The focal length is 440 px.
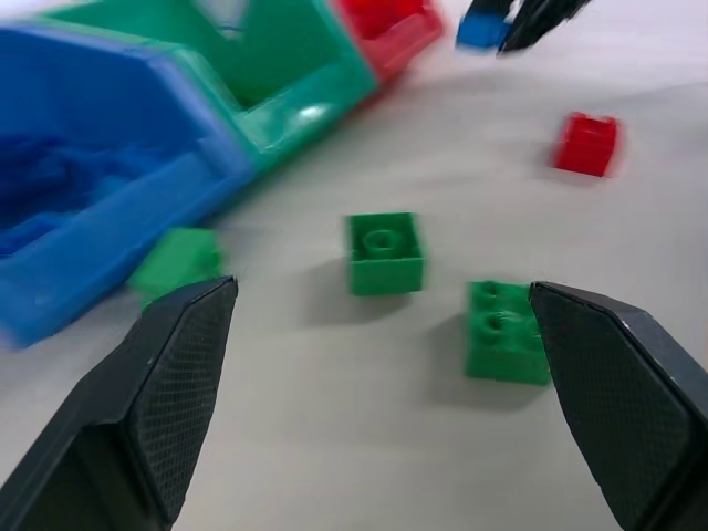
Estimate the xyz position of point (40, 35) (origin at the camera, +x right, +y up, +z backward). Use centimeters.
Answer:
(-16.1, 11.9, -22.0)

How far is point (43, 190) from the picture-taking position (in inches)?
9.54

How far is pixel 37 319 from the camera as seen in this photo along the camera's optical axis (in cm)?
15.3

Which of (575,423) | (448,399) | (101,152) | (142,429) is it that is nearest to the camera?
(142,429)

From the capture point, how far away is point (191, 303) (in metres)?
0.078

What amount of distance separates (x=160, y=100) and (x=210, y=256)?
82 millimetres

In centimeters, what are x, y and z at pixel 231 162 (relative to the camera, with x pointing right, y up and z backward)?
(-5.8, 5.0, -20.6)

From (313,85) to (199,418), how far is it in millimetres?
220

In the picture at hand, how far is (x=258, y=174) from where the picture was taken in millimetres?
222

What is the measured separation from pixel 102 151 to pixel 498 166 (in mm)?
227

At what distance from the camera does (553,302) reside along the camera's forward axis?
9.5 cm

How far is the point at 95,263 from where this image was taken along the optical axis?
164mm

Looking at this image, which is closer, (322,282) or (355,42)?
(322,282)

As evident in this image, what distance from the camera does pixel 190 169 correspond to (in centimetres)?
19.5

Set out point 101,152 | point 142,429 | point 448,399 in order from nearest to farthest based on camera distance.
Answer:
1. point 142,429
2. point 448,399
3. point 101,152

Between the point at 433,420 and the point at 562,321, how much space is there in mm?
74

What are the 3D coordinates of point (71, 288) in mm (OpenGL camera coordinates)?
(-104, -8, -158)

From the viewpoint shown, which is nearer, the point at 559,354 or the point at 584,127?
the point at 559,354

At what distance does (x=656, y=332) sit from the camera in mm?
71

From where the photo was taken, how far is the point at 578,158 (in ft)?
0.814

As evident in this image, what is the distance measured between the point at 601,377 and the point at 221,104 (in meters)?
0.197

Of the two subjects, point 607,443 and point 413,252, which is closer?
point 607,443

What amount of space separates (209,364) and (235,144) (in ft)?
0.497
